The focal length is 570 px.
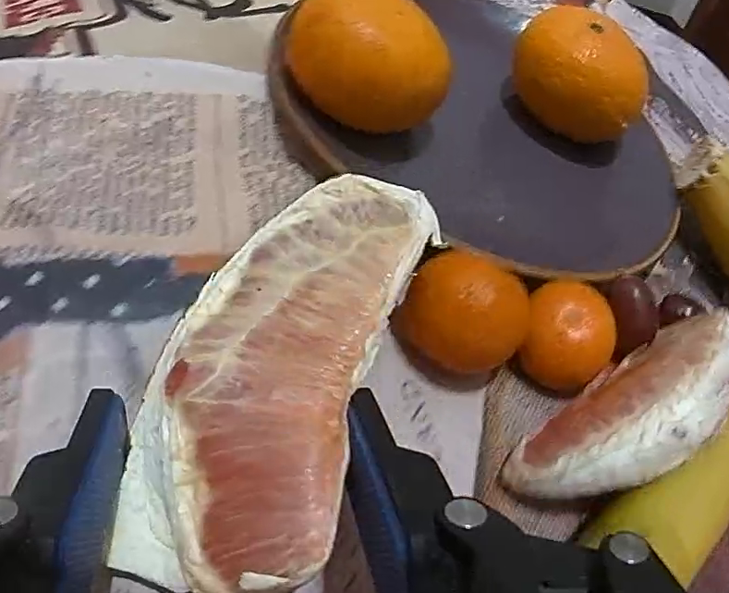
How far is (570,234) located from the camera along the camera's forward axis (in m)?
0.214

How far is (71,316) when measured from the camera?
13.5 centimetres

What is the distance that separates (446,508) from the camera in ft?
0.270

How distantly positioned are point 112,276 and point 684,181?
243 mm

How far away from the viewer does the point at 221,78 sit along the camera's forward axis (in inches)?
8.18

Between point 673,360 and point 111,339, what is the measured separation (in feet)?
0.519

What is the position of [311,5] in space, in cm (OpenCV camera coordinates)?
(-1.5, -10.5, 18.7)

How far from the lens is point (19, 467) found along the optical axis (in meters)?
0.110

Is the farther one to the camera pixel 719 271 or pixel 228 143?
pixel 719 271

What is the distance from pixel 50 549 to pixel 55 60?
194mm

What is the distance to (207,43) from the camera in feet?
0.750

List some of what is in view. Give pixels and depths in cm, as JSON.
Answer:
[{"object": "plate", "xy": [511, 183], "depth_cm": 22.6}, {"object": "peeled pink pomelo segment", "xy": [280, 387], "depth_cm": 10.2}]

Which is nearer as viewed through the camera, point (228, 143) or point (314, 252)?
point (314, 252)

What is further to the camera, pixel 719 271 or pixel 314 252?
pixel 719 271

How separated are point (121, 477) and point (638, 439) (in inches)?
4.81

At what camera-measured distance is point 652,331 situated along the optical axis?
18.0 cm

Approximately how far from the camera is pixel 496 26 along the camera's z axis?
0.285 m

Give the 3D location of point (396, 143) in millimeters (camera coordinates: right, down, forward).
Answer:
(14, -59, 217)
